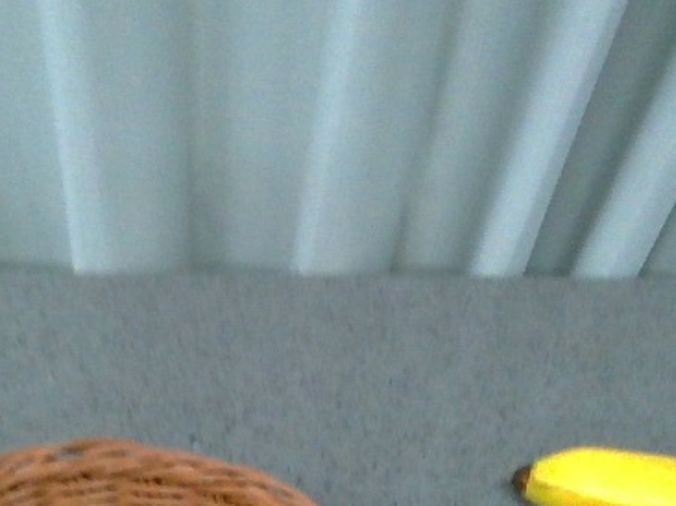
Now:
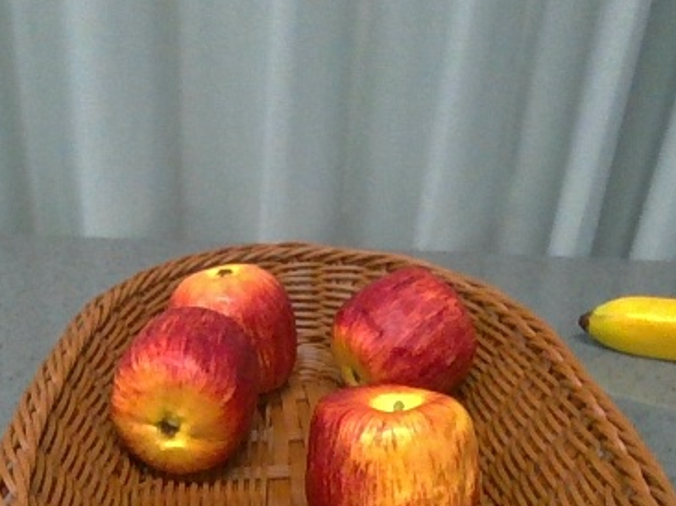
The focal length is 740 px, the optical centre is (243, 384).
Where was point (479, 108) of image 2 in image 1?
[383, 85]
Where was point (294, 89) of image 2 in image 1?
[97, 66]
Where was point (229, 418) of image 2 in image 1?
out of view
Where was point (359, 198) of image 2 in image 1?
[216, 197]
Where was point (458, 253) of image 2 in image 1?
[352, 279]
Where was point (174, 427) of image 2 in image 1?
out of view
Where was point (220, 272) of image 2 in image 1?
out of view
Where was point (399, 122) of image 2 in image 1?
[267, 100]
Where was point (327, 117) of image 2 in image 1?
[157, 97]
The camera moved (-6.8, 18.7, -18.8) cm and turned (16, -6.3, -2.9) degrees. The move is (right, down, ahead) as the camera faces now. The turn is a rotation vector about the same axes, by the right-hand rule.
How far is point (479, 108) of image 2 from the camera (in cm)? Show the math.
In image 1: (383, 85)
Lens distortion: small
Corrected for the turn = (383, 85) rotated by (-16, 6.3, 2.9) degrees = (467, 311)
Parallax in y = 311 - 108 = 203 px
Pixels from centre = 311 - 384 = -73 px
Depth = (focal length × move down - pixels from centre × move ahead) / parallax = (740 × 18.7 - (-73) × (-18.8)) / 203 = (13838 - 1372.4) / 203 = 12465.6 / 203 = 61.4 cm
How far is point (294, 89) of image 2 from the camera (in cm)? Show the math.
In image 1: (97, 66)
Lens distortion: small
Corrected for the turn = (97, 66) rotated by (-16, 6.3, 2.9) degrees = (198, 288)
Parallax in y = 288 - 89 = 199 px
Pixels from centre = 288 - 384 = -96 px
Depth = (focal length × move down - pixels from centre × move ahead) / parallax = (740 × 18.7 - (-96) × (-18.8)) / 199 = (13838 - 1804.8) / 199 = 12033.2 / 199 = 60.5 cm
